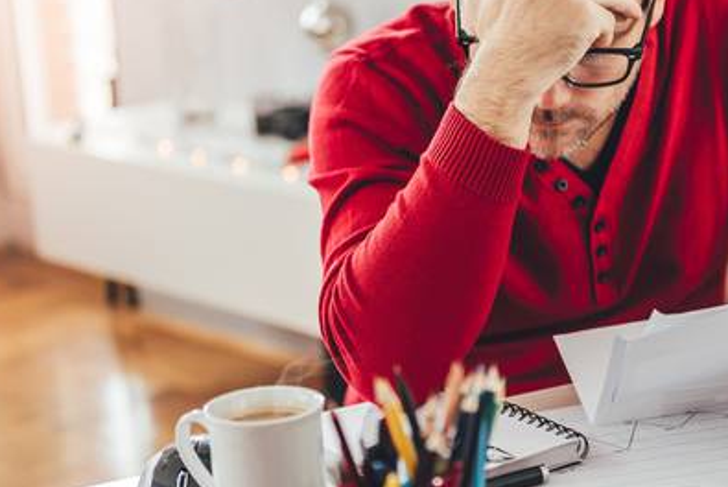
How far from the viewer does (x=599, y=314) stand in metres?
1.39

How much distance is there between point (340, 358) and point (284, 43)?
2.17 meters

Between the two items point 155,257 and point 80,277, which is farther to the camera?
point 80,277

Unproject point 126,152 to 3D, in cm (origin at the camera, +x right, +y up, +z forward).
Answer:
(-62, 24, 340)

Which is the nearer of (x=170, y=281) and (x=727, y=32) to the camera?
(x=727, y=32)

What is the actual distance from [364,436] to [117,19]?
2.97 m

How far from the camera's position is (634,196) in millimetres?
1396

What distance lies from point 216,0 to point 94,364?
3.29ft

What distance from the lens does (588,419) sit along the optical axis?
113cm

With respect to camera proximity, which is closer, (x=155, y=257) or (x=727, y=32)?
(x=727, y=32)

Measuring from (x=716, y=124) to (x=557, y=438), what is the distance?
51cm

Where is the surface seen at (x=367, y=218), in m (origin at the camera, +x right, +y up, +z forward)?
(0.00, 0.02, 1.25)

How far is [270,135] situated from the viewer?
3.17m

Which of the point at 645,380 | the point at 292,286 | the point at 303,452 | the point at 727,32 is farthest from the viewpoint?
the point at 292,286

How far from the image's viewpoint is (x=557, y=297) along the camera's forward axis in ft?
4.51

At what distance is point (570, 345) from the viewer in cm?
119

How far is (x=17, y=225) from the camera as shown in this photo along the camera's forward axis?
4.50 m

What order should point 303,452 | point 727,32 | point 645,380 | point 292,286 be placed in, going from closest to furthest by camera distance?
1. point 303,452
2. point 645,380
3. point 727,32
4. point 292,286

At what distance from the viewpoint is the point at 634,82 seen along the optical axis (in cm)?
136

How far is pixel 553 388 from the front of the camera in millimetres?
1214

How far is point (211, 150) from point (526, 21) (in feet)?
7.15

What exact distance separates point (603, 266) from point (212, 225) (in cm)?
185

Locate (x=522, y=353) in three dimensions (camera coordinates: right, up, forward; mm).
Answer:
(168, -116, 1366)
